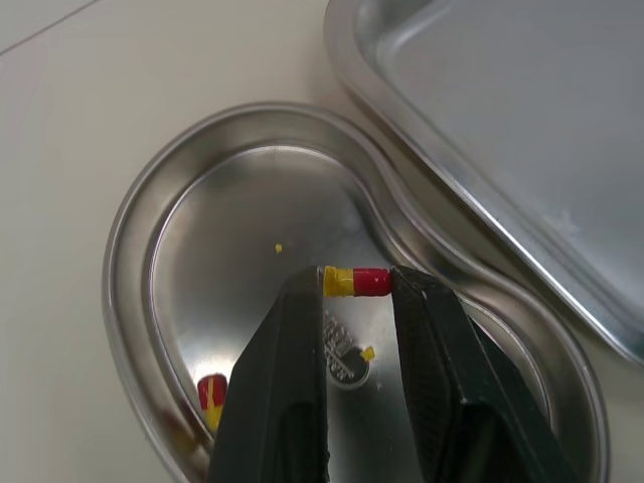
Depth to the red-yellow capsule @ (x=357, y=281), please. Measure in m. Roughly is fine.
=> 0.10 m, roughly.
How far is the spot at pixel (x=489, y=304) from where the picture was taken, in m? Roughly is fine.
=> Estimated at 0.13 m.
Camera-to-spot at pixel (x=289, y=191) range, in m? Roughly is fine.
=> Somewhere near 0.16 m.
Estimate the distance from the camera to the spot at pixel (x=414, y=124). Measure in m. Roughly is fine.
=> It's roughly 0.16 m from the lens.
